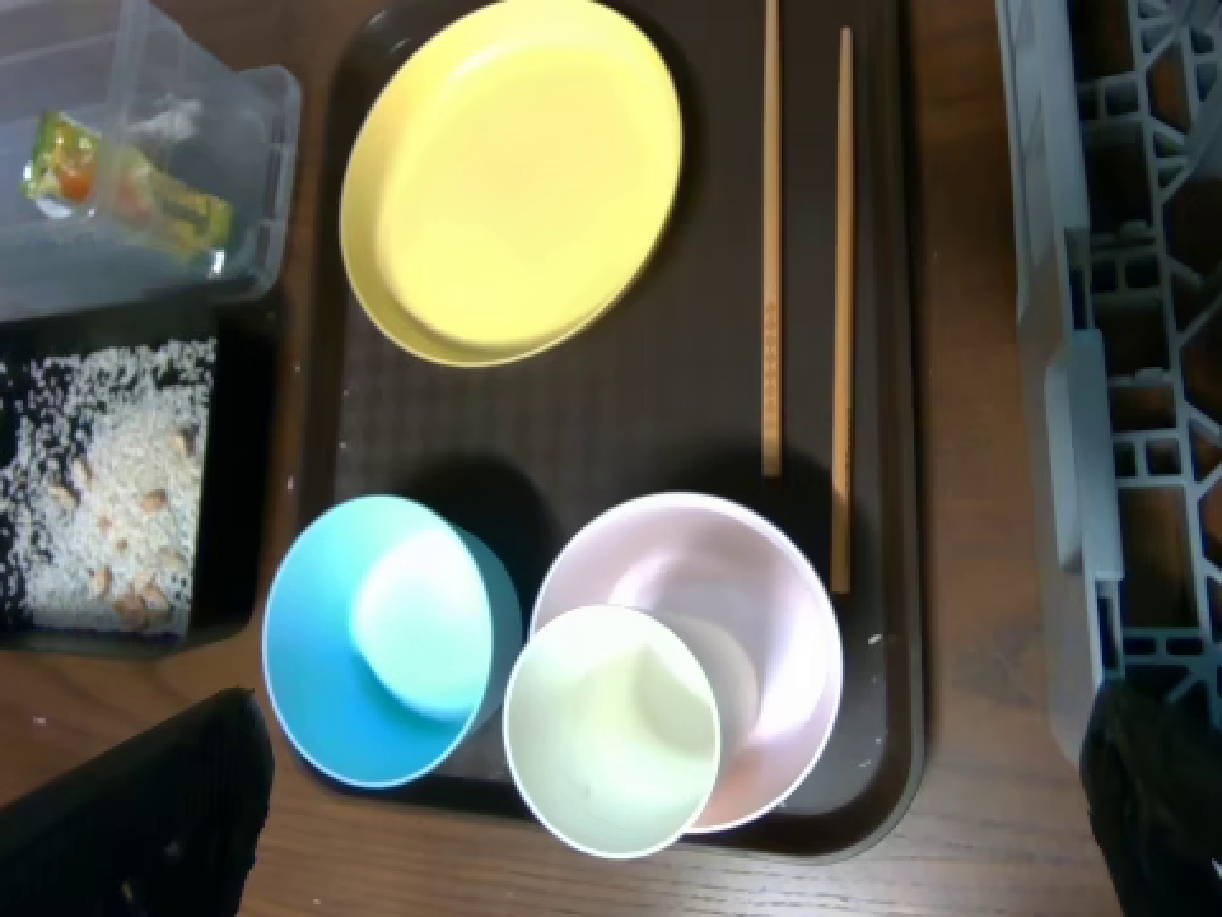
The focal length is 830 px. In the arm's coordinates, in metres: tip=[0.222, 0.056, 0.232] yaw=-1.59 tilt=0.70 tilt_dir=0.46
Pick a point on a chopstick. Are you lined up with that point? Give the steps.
Chopstick: pixel (846, 54)
Spot straight below the gripper: (888, 652)
Offset right in the picture ≈ -0.005 m
Offset up in the picture ≈ 0.247 m
Picture right, in the arm's axes = (cos(yaw), sin(yaw)) = (cos(-1.59), sin(-1.59)) = (-0.019, -1.000)
Picture up, in the arm's axes = (-sin(yaw), cos(yaw)) = (1.000, -0.019)
Move = offset right × picture right + offset up × picture up = -0.005 × (-0.019, -1.000) + 0.247 × (1.000, -0.019) = (0.247, 0.000) m
Target = tip + move = (0.222, 0.056) + (0.247, 0.000) = (0.469, 0.056) m
Length of the move = √(0.247² + 0.000²) = 0.247 m
Lined up (within 0.02 m)? 0.247 ≥ 0.02, so no
